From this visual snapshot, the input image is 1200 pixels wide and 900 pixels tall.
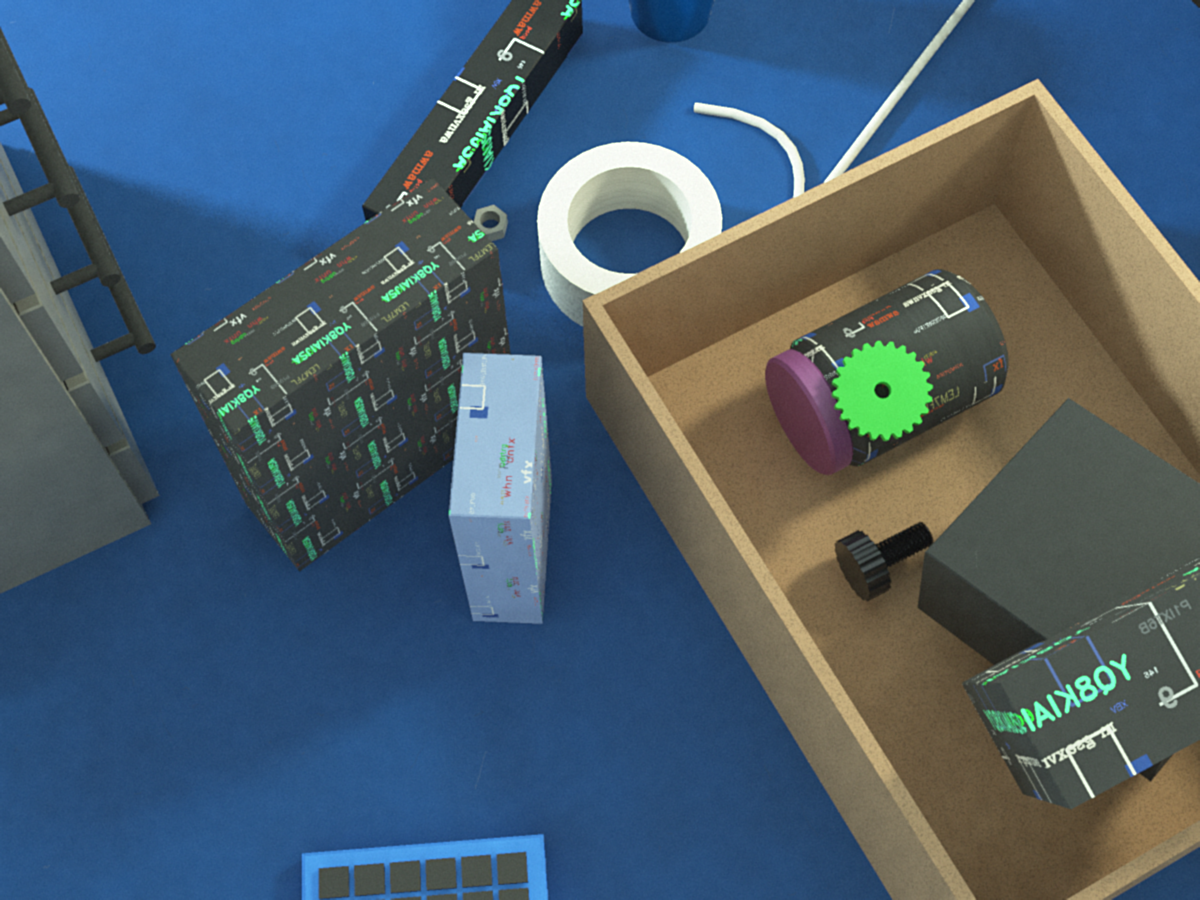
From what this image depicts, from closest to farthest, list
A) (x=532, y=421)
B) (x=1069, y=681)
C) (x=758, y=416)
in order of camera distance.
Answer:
(x=1069, y=681)
(x=532, y=421)
(x=758, y=416)

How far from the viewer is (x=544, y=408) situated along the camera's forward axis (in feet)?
3.10

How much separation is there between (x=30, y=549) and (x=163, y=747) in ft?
0.44

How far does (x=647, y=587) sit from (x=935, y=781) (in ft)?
0.64

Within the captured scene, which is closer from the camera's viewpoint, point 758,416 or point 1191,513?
point 1191,513

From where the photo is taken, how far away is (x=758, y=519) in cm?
103.0

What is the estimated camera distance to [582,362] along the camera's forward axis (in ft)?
3.53

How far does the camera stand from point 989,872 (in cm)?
94.5

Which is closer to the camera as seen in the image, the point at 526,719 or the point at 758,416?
the point at 526,719

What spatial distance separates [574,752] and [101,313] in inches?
16.02

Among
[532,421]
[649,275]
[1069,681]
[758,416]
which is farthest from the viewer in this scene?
[758,416]

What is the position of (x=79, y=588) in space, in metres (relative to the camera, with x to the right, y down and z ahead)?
(-0.302, 0.080, 1.019)

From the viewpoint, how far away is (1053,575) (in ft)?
2.94

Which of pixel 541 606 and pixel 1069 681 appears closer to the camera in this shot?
pixel 1069 681

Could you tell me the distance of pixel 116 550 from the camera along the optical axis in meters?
1.03

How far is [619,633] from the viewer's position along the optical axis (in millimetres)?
1005

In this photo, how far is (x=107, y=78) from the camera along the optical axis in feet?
3.83

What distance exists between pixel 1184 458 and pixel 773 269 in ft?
0.89

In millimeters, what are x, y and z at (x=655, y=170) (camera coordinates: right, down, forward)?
(34, -171, 1077)

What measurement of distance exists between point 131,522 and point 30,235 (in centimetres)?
17.3

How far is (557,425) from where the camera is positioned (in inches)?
41.72

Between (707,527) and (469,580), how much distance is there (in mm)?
131

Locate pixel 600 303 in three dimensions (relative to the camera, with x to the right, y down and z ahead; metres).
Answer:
(0.000, -0.080, 0.957)
